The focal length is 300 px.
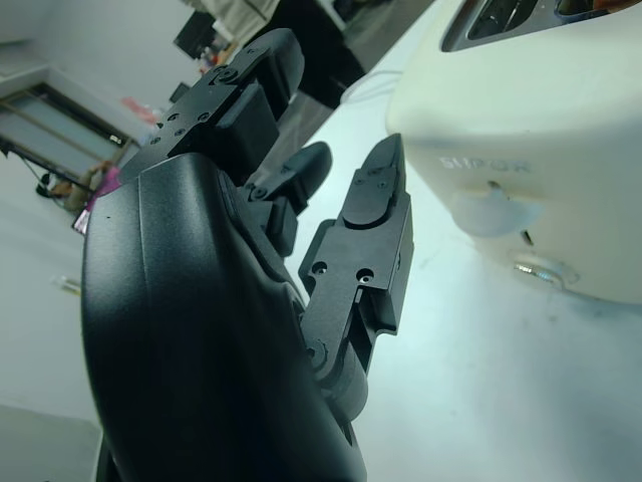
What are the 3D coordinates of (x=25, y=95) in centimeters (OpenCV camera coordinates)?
(-257.9, -123.2, 259.8)

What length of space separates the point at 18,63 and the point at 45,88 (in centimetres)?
30.1

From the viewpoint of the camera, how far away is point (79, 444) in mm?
1319

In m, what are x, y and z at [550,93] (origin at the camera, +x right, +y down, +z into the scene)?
(0.074, -0.043, 0.091)

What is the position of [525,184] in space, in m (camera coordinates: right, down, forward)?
(0.079, -0.018, 0.110)

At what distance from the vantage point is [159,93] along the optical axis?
294.6cm

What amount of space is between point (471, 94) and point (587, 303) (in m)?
0.15

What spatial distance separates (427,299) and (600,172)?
0.544 ft

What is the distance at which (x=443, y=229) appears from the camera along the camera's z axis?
0.26 metres

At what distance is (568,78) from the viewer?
0.292 ft

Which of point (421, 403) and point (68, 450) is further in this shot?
point (68, 450)

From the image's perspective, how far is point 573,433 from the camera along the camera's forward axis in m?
0.15

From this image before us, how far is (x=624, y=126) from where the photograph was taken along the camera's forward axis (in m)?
0.08

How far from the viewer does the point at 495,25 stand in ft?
0.47

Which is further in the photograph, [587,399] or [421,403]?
[421,403]

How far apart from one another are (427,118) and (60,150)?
338.4 cm

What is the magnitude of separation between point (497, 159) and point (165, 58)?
134.73 inches

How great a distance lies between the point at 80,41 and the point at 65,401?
3.01 metres

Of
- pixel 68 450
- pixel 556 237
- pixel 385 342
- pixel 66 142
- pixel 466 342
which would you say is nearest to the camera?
pixel 556 237

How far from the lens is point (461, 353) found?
0.20 metres

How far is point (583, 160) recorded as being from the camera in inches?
3.44

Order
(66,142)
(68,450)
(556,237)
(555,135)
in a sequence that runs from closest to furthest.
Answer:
(555,135), (556,237), (68,450), (66,142)

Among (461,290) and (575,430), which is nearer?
(575,430)
